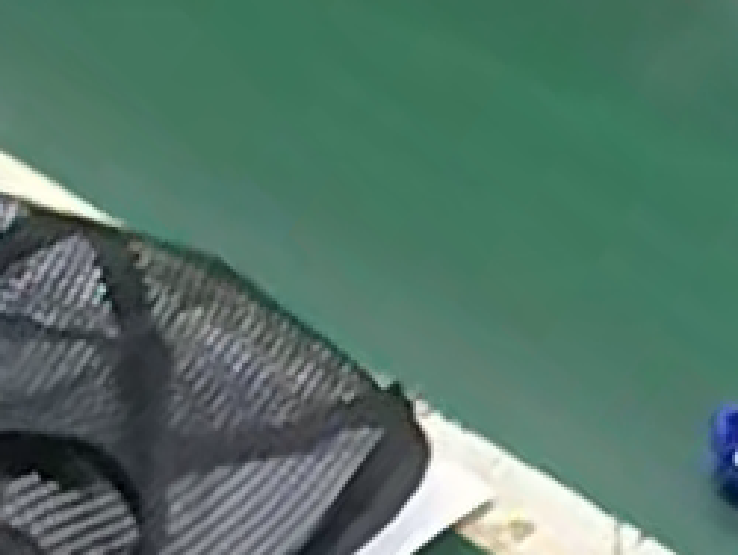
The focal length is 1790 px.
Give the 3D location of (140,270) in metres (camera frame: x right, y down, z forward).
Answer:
(-0.070, -0.002, 0.554)

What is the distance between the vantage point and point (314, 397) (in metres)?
0.54

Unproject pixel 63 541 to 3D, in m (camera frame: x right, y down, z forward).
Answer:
(-0.070, 0.061, 0.409)

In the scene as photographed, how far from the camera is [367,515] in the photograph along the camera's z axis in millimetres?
469

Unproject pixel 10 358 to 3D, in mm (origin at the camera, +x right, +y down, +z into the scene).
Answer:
(-101, 23, 507)

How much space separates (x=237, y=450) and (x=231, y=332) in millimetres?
39

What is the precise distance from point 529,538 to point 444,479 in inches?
1.22

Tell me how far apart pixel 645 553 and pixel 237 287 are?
0.490 feet

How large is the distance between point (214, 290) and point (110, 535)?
0.15m

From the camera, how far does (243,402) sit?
1.758ft

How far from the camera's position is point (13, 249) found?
57.4cm

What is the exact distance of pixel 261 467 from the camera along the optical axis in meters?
0.52

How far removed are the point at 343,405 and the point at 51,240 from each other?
0.11 metres

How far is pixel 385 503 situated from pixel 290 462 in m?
0.06

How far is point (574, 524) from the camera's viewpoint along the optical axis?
20.70 inches

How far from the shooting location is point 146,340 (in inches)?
21.27

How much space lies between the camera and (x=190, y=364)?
539 mm

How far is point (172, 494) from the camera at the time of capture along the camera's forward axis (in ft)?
1.59
